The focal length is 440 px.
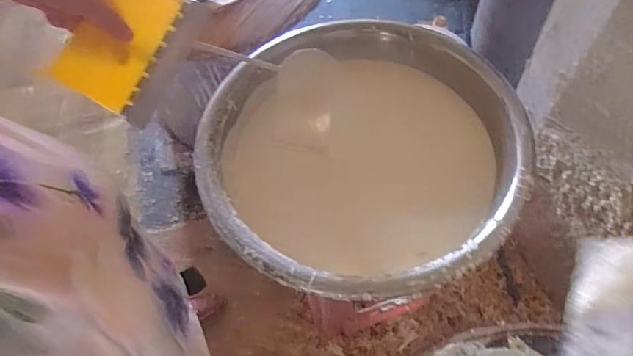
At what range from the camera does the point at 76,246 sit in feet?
0.971

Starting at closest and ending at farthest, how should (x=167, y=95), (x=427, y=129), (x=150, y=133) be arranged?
(x=427, y=129), (x=167, y=95), (x=150, y=133)

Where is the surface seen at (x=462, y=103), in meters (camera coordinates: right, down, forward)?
(0.308, -0.158, 0.888)

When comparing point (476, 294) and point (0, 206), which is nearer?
point (0, 206)

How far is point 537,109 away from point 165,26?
94.7 cm

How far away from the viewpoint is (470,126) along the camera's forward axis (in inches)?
34.61

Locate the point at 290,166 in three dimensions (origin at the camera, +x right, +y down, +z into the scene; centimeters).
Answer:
(-5.0, -2.4, 90.6)

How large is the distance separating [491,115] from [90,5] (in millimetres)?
678

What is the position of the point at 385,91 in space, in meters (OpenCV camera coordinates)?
(0.156, -0.196, 0.968)

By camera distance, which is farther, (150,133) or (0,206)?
(150,133)

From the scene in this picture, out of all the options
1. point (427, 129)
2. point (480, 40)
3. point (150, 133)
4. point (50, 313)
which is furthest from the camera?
point (150, 133)

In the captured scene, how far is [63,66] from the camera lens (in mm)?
504

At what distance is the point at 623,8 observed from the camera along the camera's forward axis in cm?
70.9

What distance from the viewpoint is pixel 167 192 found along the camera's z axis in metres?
1.574

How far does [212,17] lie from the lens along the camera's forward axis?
1.052 metres

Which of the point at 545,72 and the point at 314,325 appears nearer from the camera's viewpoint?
the point at 545,72

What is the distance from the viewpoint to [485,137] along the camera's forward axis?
0.855 metres

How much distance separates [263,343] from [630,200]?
979 millimetres

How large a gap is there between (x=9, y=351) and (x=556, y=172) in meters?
1.093

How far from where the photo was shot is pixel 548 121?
1.014m

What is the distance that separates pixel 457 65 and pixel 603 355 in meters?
0.573

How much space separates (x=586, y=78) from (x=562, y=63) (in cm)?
10.9

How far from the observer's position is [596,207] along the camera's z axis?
0.911 m
